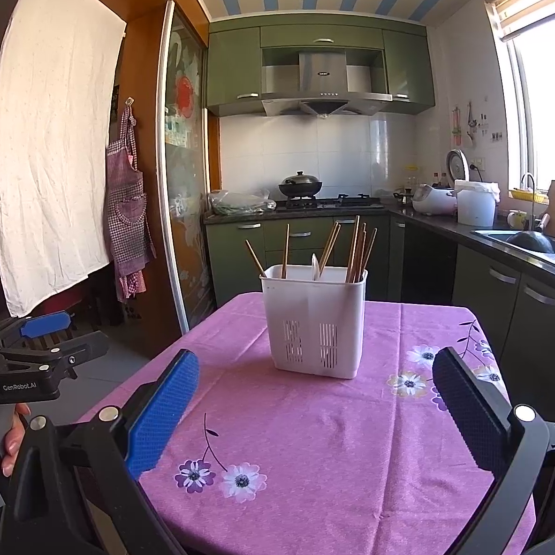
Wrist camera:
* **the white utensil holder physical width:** 137 millimetres
